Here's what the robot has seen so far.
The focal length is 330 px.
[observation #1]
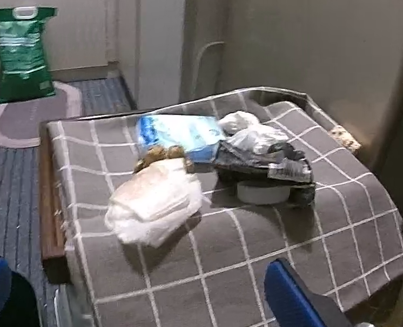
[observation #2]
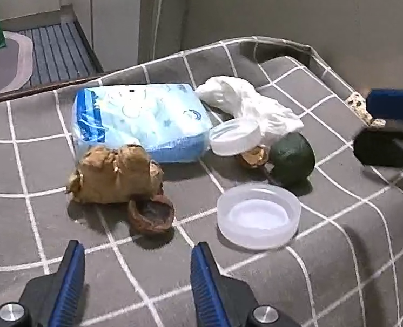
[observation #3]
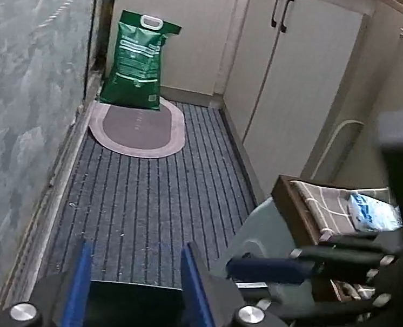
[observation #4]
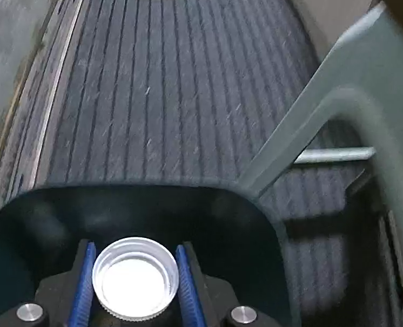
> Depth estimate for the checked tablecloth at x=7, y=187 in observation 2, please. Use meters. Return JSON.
{"value_m": 0.147}
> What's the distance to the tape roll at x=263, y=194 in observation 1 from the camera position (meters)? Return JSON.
{"value_m": 0.226}
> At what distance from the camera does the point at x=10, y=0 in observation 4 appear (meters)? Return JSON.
{"value_m": 0.380}
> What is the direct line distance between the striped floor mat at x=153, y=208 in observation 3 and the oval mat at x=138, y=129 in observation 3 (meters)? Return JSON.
{"value_m": 0.450}
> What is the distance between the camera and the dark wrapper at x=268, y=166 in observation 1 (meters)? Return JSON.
{"value_m": 0.220}
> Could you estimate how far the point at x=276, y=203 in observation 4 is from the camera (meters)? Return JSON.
{"value_m": 0.573}
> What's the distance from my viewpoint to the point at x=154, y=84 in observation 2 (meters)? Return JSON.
{"value_m": 0.226}
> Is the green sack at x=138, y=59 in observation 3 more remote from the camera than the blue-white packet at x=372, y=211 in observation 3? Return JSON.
{"value": true}
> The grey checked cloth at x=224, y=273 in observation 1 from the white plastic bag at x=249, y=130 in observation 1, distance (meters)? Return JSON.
{"value_m": 0.156}
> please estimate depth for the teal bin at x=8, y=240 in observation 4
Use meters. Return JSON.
{"value_m": 0.227}
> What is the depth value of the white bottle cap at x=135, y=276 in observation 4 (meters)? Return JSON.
{"value_m": 0.114}
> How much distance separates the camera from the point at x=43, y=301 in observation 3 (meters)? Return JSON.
{"value_m": 0.079}
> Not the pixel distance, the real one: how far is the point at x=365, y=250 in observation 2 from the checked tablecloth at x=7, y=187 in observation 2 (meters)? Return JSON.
{"value_m": 0.186}
